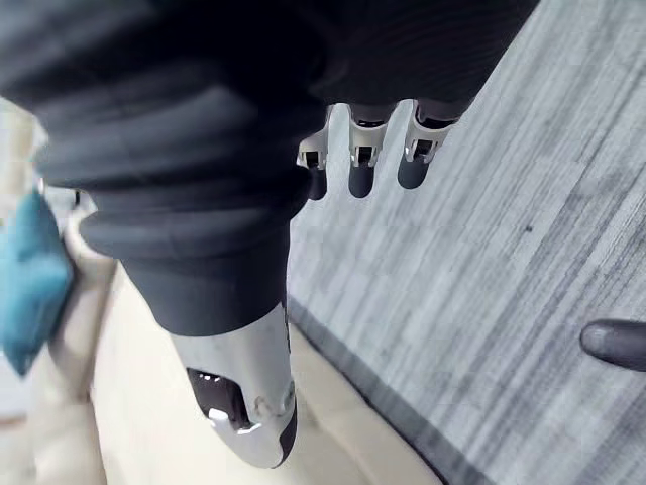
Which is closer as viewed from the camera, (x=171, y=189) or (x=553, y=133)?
(x=171, y=189)

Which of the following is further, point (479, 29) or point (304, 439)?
point (304, 439)

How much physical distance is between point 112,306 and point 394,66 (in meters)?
1.093

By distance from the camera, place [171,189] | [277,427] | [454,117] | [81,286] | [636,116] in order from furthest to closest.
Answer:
[81,286] > [636,116] > [454,117] > [277,427] > [171,189]

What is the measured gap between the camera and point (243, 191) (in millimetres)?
55

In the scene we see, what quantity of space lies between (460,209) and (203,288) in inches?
24.64

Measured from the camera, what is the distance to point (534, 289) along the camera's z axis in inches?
19.80

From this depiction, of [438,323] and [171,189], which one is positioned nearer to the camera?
[171,189]

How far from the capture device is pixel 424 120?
0.412 ft

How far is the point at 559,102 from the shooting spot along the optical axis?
50.1 centimetres

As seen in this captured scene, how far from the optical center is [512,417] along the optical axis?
0.510 m

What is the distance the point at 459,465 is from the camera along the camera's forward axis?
55.9cm

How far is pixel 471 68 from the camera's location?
71 millimetres

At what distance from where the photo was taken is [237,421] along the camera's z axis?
7.7 cm

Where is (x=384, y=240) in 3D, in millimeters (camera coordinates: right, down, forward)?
(164, -32, 721)

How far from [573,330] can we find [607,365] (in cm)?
5.8

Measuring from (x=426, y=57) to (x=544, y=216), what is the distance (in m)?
0.566

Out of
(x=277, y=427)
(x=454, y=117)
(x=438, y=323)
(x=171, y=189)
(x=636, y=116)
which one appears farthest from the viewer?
(x=438, y=323)

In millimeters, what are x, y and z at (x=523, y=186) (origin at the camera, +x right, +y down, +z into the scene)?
(360, -117, 526)

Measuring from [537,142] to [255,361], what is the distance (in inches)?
24.90

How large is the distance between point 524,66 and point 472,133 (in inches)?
5.29

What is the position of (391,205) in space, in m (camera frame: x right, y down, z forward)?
(0.179, -0.114, 0.715)

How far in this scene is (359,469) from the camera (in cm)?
62.6
